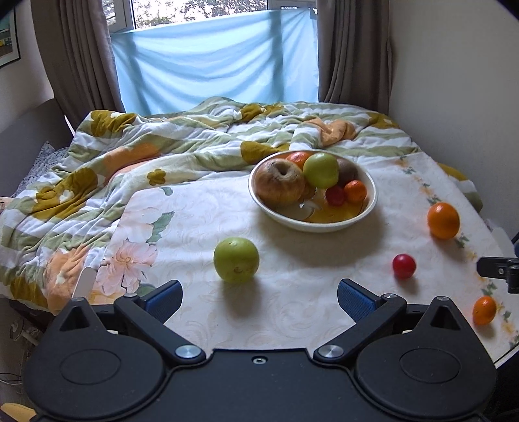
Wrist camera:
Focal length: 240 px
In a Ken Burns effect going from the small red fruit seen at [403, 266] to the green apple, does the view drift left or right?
left
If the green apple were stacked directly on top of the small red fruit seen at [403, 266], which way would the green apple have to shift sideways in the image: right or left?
right
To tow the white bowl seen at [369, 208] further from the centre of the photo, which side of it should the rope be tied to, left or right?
right
